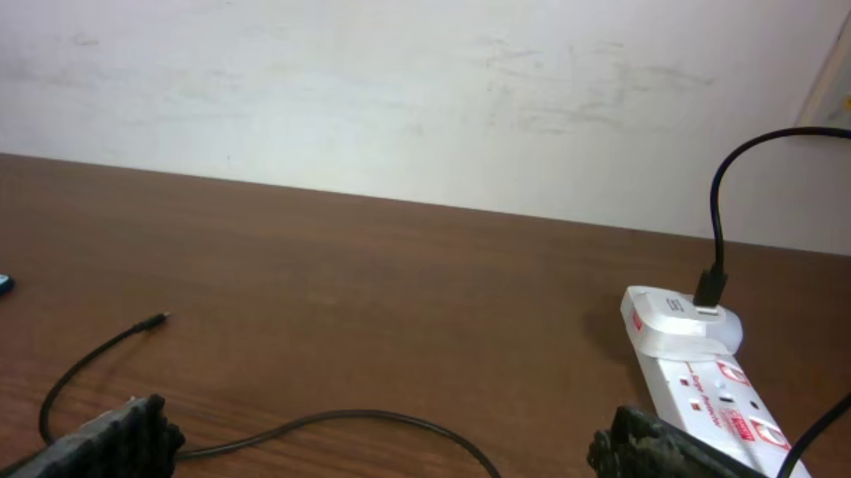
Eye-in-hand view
* **distance, fingertips to the white adapter @ (680, 316):** 12.3 inches.
